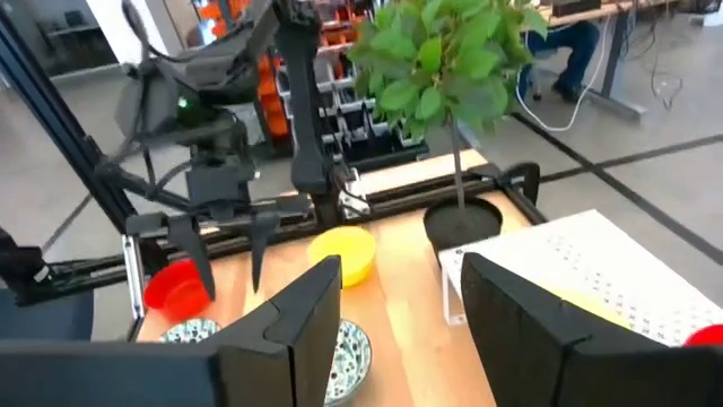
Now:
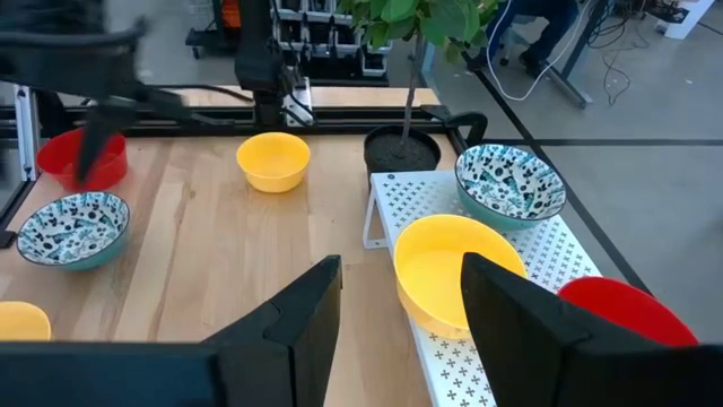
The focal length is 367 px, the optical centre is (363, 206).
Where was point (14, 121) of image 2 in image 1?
[123, 266]
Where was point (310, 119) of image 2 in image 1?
[366, 207]
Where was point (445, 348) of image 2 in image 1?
out of view
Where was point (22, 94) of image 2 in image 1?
[128, 244]
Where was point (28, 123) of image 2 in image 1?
[134, 266]
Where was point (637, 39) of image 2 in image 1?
[674, 38]
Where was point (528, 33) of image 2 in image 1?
[553, 65]
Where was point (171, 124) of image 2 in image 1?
[243, 241]
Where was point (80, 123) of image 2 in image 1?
[172, 257]
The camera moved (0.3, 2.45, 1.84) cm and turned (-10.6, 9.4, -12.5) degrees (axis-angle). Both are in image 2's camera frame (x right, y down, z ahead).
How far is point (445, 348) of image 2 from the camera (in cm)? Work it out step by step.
Match in image 1: out of view, so can't triangulate
Depth by eye: about 31.6 cm
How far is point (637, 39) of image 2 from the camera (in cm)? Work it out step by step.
Match in image 1: (674, 38)
Lens distortion: small
Corrected for the turn = (674, 38) rotated by (10.6, -9.4, 12.5) degrees = (636, 41)
Parallax in y = 41 - 39 = 2 px, too small to triangulate
Depth by eye: about 381.1 cm
